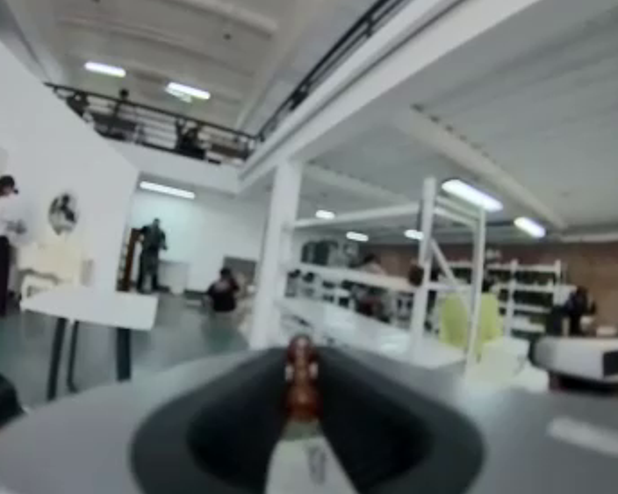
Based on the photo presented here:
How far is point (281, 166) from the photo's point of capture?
314.9 cm

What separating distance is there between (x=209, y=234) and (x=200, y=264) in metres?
0.72

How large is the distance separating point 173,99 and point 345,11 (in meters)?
6.17

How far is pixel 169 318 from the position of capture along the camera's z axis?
145.56 inches

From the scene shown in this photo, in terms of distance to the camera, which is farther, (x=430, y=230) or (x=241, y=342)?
(x=241, y=342)

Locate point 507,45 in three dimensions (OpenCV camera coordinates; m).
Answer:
(1.029, -0.986, 0.977)

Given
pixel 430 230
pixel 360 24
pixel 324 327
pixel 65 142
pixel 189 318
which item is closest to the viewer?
pixel 430 230

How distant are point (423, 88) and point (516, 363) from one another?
1.93 m

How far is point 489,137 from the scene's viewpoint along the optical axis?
231.4 centimetres

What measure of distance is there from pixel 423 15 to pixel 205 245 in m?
5.70

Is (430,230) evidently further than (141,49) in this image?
No

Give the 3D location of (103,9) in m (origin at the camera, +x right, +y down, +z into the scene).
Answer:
(-4.665, -5.255, 3.769)

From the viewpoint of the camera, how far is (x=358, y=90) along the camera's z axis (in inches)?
72.42

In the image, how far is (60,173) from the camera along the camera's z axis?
256.2 centimetres

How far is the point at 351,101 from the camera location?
1.91 meters

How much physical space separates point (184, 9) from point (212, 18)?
0.67 meters

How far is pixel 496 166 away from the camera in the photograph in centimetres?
278.9

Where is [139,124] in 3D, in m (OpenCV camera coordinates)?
(-3.390, -2.379, 4.474)

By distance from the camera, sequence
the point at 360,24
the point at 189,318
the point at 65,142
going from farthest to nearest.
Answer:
the point at 189,318
the point at 65,142
the point at 360,24

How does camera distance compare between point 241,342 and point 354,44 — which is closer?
point 354,44

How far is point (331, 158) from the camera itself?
357.5 centimetres

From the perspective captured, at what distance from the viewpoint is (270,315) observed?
2.96m

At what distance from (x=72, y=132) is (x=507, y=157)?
536.6 cm
